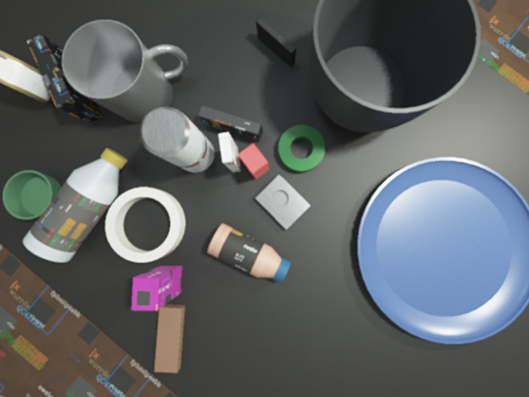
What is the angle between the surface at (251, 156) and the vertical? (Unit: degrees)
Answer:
90°
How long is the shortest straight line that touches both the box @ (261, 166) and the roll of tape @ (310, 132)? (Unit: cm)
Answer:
2.1 centimeters
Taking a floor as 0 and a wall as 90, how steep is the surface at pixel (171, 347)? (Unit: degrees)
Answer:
0°
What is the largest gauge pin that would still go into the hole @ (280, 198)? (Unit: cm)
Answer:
2.4 centimeters
